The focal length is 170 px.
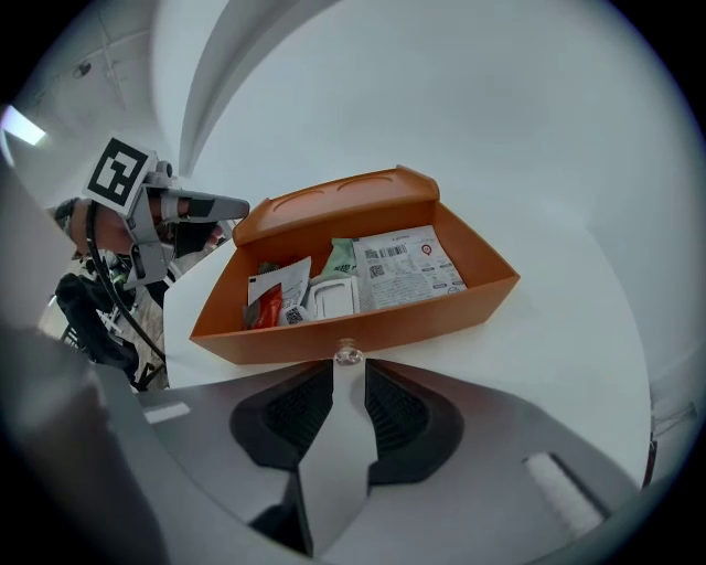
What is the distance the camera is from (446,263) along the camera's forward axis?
158 millimetres

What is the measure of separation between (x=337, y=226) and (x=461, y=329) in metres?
0.16

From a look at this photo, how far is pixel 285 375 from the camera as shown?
7.4 centimetres

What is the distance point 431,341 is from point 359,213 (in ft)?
0.47

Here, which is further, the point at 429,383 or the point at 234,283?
the point at 234,283

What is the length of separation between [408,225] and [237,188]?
57.37 inches

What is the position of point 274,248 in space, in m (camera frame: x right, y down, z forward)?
(-0.101, -0.040, 0.198)

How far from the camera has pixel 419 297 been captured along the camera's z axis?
13.9 cm

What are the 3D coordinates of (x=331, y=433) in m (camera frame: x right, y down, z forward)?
(-0.016, 0.114, 0.098)

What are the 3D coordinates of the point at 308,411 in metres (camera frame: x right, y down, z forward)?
(-0.023, 0.066, 0.070)

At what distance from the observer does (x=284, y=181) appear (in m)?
0.70

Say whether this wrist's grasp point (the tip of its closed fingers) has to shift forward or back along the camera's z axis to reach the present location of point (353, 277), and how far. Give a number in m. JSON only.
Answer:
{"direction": "forward", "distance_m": 0.056}

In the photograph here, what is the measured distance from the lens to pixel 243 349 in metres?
0.12

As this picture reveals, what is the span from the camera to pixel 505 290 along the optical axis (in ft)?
0.30

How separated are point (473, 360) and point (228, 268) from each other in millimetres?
250

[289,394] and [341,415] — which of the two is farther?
[341,415]

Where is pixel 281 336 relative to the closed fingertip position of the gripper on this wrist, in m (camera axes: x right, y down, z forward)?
(-0.044, -0.014, 0.002)

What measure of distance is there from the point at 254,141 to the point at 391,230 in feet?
3.04

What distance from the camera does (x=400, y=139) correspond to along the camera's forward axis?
0.33m

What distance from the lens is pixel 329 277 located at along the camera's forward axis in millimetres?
167

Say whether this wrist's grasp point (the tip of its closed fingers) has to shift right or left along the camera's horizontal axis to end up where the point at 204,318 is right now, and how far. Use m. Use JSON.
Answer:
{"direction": "left", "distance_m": 0.129}

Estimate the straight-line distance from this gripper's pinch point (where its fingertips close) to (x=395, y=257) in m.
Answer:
0.11

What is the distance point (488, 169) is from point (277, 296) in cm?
45.7

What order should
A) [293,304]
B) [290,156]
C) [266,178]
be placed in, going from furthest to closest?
[266,178]
[290,156]
[293,304]

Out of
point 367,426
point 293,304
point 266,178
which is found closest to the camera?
point 367,426

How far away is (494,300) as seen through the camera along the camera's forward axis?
0.10 metres

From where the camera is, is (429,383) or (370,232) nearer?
(429,383)
